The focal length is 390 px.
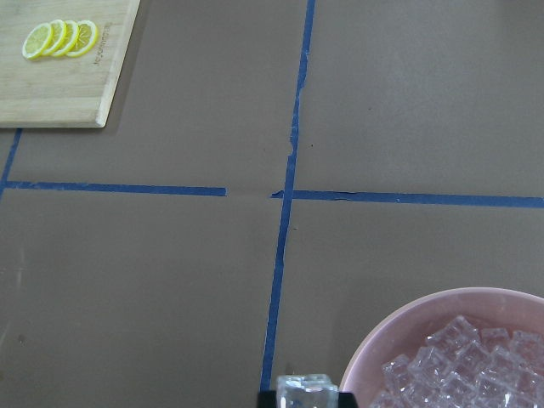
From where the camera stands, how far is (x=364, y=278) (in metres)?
0.38

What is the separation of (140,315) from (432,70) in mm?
415

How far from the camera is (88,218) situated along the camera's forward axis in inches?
18.93

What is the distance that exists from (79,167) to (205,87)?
0.632 ft

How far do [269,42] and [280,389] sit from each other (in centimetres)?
44.1

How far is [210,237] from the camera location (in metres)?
0.43

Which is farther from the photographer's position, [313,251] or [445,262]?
[313,251]

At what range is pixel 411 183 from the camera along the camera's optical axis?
39.9cm

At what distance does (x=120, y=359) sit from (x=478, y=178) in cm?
41.2

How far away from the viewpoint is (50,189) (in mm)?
509

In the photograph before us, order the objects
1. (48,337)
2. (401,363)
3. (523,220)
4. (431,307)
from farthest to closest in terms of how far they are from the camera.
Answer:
(48,337) → (523,220) → (401,363) → (431,307)

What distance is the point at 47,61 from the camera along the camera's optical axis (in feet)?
1.83

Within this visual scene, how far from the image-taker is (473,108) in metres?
0.41

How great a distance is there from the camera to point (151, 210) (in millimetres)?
463

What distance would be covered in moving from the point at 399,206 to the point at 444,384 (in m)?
0.17

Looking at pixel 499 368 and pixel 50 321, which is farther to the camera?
pixel 50 321

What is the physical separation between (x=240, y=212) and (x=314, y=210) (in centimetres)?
8.2

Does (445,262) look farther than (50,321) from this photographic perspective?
No

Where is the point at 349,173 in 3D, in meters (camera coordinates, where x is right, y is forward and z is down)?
(0.082, 0.417, -0.031)

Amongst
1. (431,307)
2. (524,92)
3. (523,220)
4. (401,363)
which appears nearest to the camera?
(431,307)

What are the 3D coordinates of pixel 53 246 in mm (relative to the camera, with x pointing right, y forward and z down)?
(-268, 481, 54)

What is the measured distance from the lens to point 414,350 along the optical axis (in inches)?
12.52

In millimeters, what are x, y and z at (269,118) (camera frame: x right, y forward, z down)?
(-5, 462, -99)
